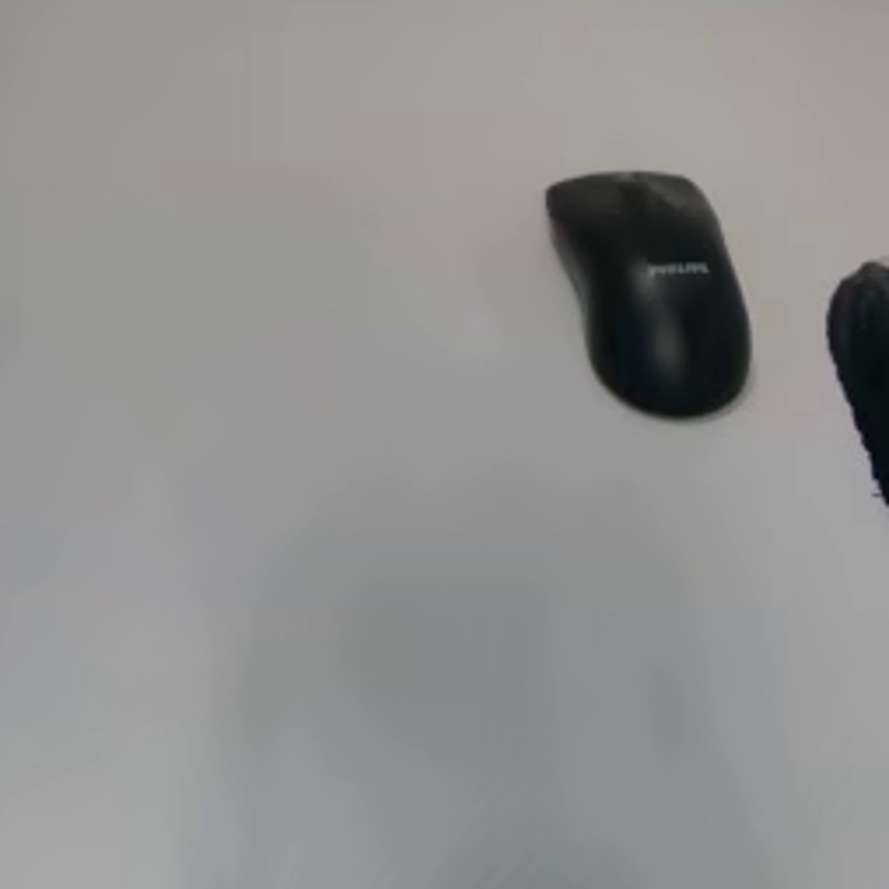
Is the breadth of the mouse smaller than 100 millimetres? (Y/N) Y
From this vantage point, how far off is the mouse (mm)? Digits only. 402
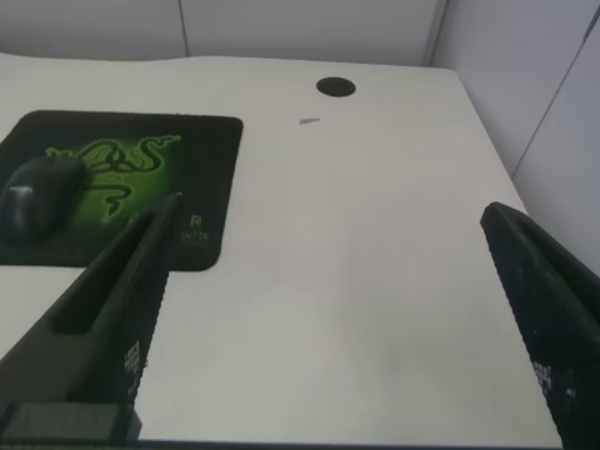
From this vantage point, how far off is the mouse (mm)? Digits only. 383
